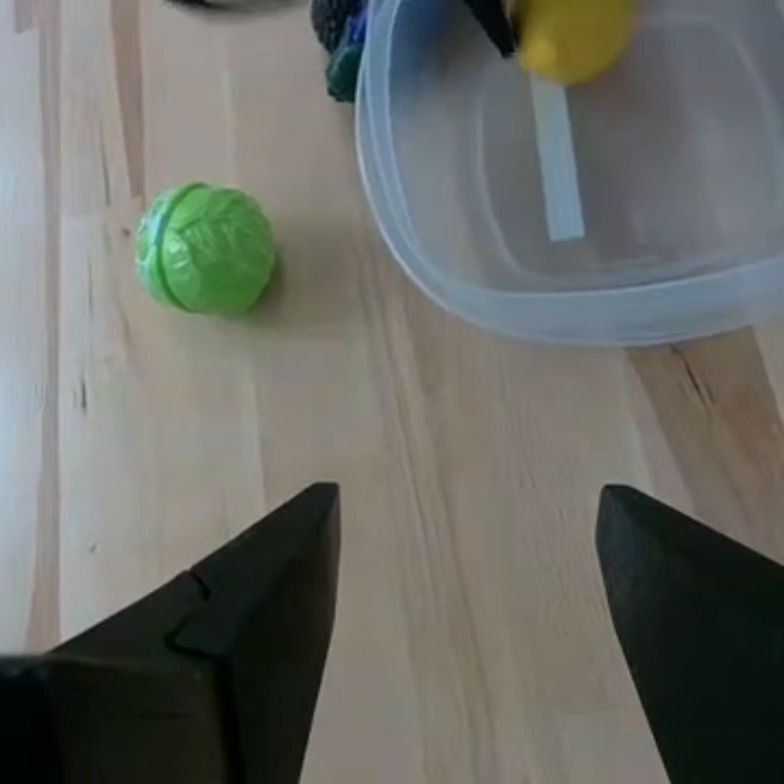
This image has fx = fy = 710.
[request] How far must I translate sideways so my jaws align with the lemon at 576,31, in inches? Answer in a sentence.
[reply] Compared with the fingertips, the lemon at 576,31 sits off to the side by 1.7 in right.
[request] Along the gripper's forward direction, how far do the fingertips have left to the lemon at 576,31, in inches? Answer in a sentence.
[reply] In the pointing direction, the distance still to close between the jaws and the lemon at 576,31 is 7.1 in.
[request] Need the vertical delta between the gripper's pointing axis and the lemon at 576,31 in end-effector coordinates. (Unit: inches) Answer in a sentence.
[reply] Aligning the fingers with the lemon at 576,31, as seen in the wrist camera, takes a vertical move of 3.7 in up.
